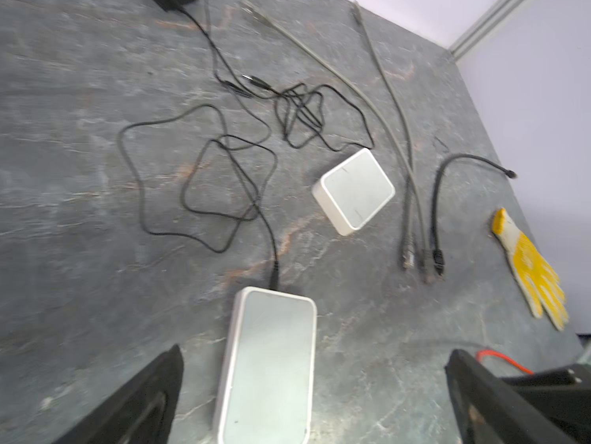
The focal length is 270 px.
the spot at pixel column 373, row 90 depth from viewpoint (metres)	0.444
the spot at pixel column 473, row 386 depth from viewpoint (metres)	0.082
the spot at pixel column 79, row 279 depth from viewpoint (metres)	0.194
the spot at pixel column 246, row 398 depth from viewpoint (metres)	0.197
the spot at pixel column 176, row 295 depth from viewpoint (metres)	0.217
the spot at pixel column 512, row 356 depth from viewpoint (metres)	0.388
